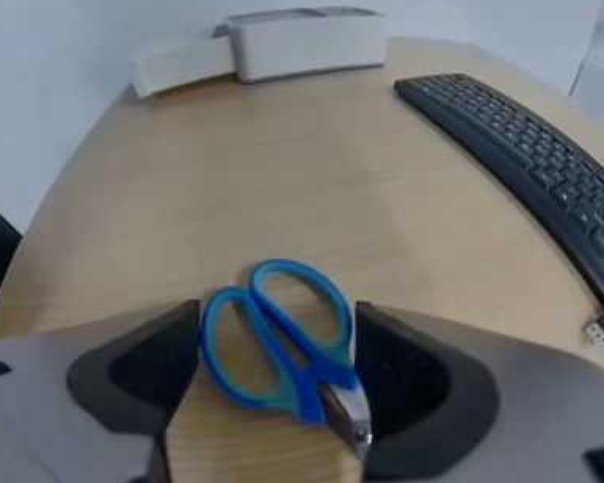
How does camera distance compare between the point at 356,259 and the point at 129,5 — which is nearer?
the point at 356,259

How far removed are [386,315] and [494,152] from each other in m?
0.19

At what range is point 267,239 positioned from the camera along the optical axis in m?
0.14

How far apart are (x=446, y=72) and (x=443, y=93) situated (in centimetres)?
16.8

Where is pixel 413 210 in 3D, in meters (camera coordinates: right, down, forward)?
(0.076, -0.019, 0.155)

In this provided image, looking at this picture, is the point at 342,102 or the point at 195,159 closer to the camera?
the point at 195,159

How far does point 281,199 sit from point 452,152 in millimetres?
163

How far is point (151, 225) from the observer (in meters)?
0.15

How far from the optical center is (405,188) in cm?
16.6

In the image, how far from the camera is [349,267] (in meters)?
0.14

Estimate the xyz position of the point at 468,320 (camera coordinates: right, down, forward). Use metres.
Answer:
(0.087, 0.045, 0.114)

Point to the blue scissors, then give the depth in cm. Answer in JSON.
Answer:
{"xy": [283, 333], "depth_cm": 12.8}

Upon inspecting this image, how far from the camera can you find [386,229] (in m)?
0.15

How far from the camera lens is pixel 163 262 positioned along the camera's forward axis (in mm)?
135

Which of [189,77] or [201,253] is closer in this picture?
[201,253]

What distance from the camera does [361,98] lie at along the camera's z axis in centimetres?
25.0

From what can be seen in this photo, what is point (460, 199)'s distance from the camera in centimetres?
15.9

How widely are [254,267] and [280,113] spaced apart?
0.18 metres
